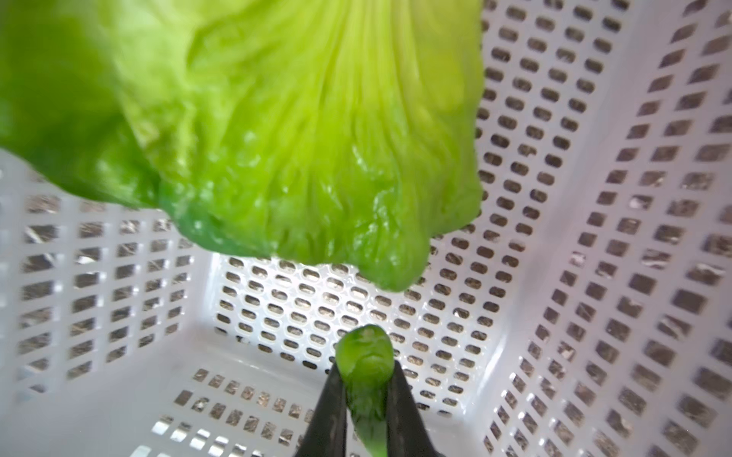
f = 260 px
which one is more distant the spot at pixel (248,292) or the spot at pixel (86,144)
spot at pixel (248,292)
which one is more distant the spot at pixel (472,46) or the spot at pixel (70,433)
spot at pixel (70,433)
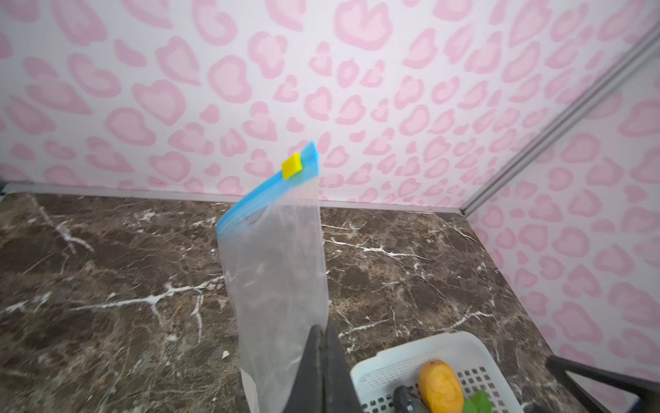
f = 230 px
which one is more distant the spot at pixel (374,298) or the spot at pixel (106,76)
spot at pixel (374,298)
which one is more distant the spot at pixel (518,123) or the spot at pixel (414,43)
spot at pixel (518,123)
